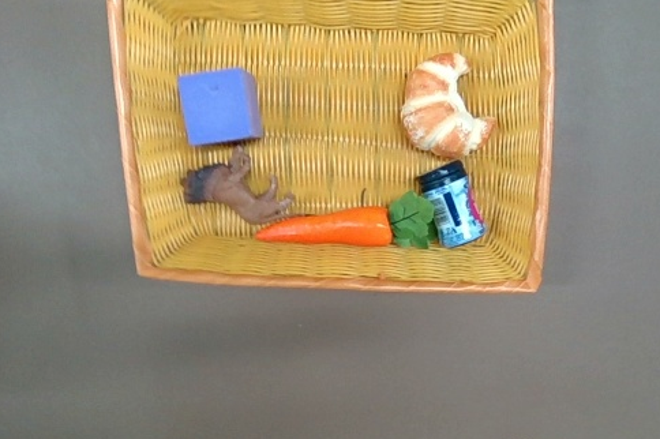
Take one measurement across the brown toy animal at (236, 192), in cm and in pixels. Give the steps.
True size ≈ 8.1 cm
Opposite edges: (206, 166), (268, 221)
Size in pixels = √((268 - 206)² + (221 - 166)²) = 83 px
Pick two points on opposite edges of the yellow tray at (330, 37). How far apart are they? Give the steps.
True size ≈ 39.1 cm
Opposite edges: (119, 123), (552, 132)
Size in pixels = √((552 - 119)² + (132 - 123)²) = 433 px
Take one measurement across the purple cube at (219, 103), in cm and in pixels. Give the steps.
True size ≈ 6.1 cm
Opposite edges: (215, 71), (225, 140)
Size in pixels = √((225 - 215)² + (140 - 71)²) = 70 px
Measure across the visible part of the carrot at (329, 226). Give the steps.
True size ≈ 12.8 cm
Opposite edges: (266, 226), (390, 226)
Size in pixels = 390 - 266 = 124 px
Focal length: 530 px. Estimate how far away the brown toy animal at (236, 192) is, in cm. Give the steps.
Depth = focal length · true size / size in pixels = 530 · 8.1 / 83 = 51.7 cm
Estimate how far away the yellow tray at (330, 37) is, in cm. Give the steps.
Depth = focal length · true size / size in pixels = 530 · 39.1 / 433 = 47.9 cm
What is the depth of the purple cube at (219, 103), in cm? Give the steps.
Depth = focal length · true size / size in pixels = 530 · 6.1 / 70 = 46.2 cm
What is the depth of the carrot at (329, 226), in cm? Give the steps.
Depth = focal length · true size / size in pixels = 530 · 12.8 / 124 = 54.7 cm
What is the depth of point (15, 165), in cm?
55.1
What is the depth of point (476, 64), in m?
0.521
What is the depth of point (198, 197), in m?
0.528
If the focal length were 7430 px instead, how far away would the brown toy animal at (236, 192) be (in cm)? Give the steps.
Depth = focal length · true size / size in pixels = 7430 · 8.1 / 83 = 725.1 cm
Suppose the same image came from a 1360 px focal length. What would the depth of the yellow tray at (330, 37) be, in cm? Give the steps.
Depth = focal length · true size / size in pixels = 1360 · 39.1 / 433 = 122.8 cm
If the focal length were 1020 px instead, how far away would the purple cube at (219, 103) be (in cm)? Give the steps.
Depth = focal length · true size / size in pixels = 1020 · 6.1 / 70 = 88.9 cm
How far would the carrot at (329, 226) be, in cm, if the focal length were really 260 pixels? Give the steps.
Depth = focal length · true size / size in pixels = 260 · 12.8 / 124 = 26.8 cm
